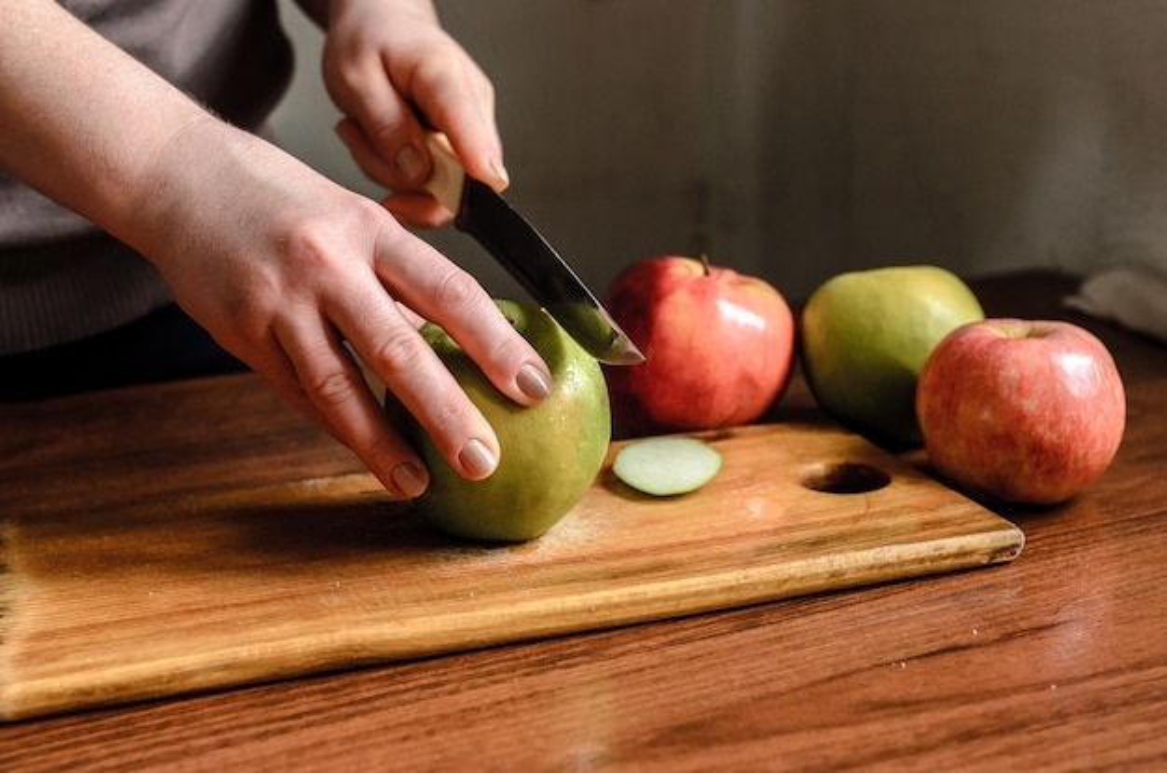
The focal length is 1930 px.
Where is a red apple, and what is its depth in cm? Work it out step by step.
Position in the image: (1020, 410)
Edge pixels: (916, 401), (1125, 418)
Size in pixels = √((1125 − 916)² + (418 − 401)²) = 210 px
Actual size ≈ 7.7 cm
Distance = focal length × actual size / size in pixels = 1930 × 7.7 / 210 = 70.8 cm
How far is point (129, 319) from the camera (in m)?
0.929
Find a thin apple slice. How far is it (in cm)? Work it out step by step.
Position in the image: (666, 464)
Edge pixels: (612, 466), (720, 462)
Size in pixels = √((720 − 612)² + (466 − 462)²) = 108 px
Actual size ≈ 4.1 cm
Distance = focal length × actual size / size in pixels = 1930 × 4.1 / 108 = 73.3 cm
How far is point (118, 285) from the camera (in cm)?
91.9
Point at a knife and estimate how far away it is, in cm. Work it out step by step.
Position in the image: (526, 257)
Edge pixels: (427, 136), (631, 364)
Size in pixels = √((631 − 427)² + (364 − 136)²) = 306 px
Actual size ≈ 10.8 cm
Distance = focal length × actual size / size in pixels = 1930 × 10.8 / 306 = 68.1 cm
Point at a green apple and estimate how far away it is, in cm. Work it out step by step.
Position in the image: (522, 436)
Edge pixels: (472, 539), (567, 336)
Size in pixels = √((567 − 472)² + (539 − 336)²) = 224 px
Actual size ≈ 7.7 cm
Distance = focal length × actual size / size in pixels = 1930 × 7.7 / 224 = 66.3 cm
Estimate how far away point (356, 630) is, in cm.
61.8
